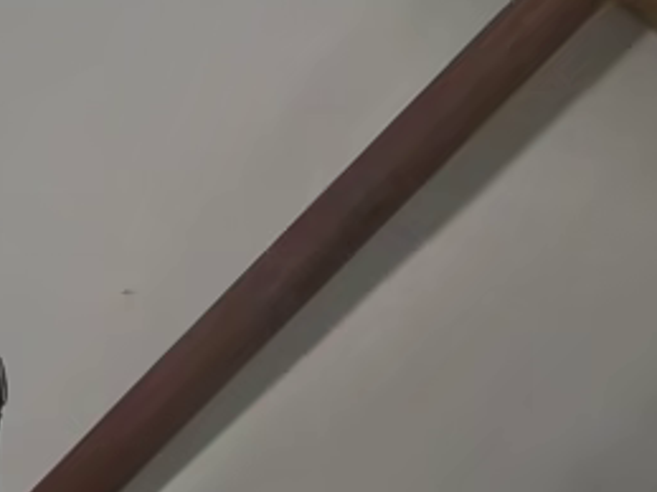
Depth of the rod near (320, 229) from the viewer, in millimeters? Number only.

189

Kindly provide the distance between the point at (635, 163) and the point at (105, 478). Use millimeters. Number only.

119

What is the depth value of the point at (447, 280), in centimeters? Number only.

20.1

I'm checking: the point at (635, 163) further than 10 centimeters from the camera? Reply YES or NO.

YES

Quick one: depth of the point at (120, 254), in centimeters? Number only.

22.7

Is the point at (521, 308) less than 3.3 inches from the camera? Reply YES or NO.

NO

